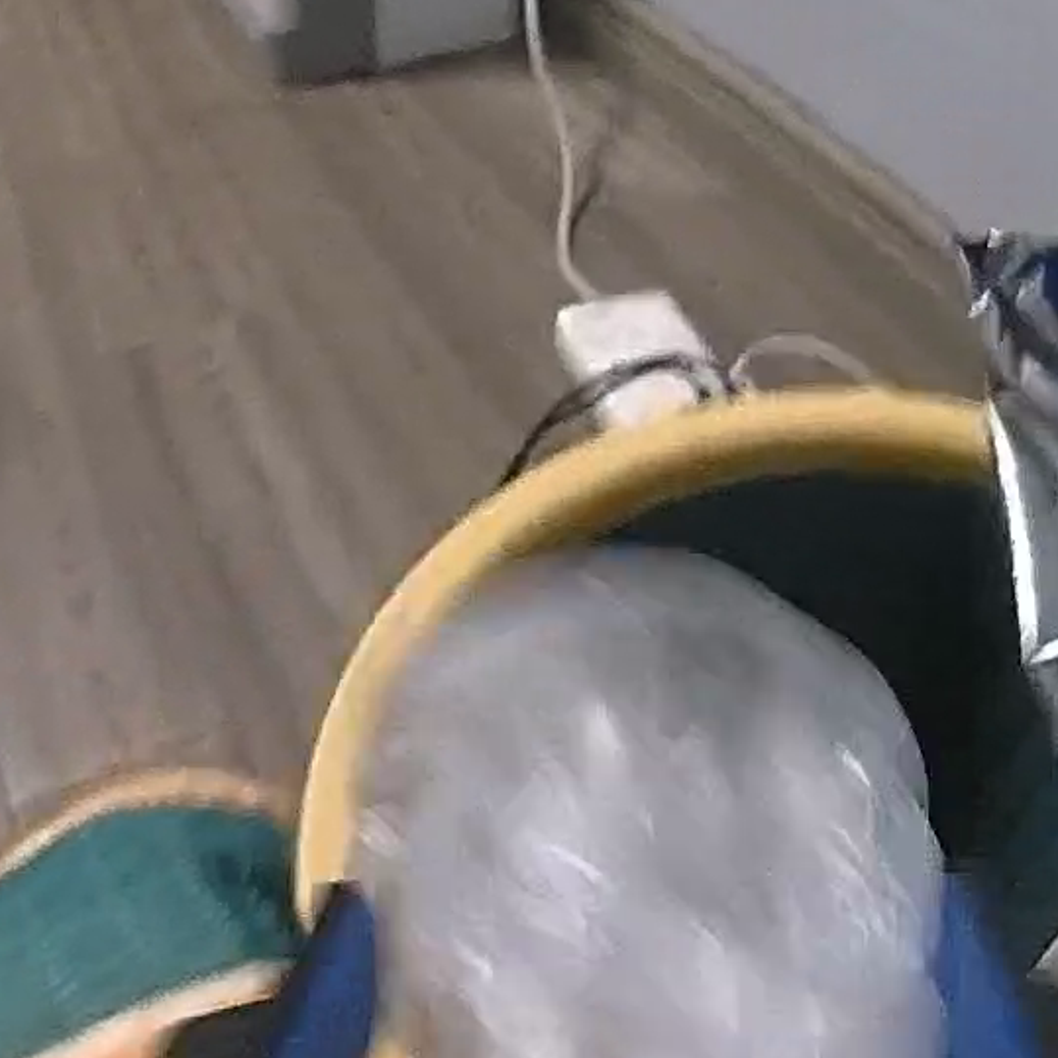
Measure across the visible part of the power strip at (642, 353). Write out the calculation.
Real size ≈ 8.1 cm
Edge pixels: (569, 372), (700, 339)
Size in the image = √((700 - 569)² + (372 - 339)²) = 135 px
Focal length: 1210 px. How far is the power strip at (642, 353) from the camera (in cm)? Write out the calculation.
Distance = focal length · real size / size in the image = 1210 · 8.1 / 135 = 72.6 cm
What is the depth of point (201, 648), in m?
0.569
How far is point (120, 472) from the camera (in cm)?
64.0
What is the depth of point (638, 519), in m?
0.299
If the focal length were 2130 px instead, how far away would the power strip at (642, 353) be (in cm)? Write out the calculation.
Distance = focal length · real size / size in the image = 2130 · 8.1 / 135 = 127.8 cm
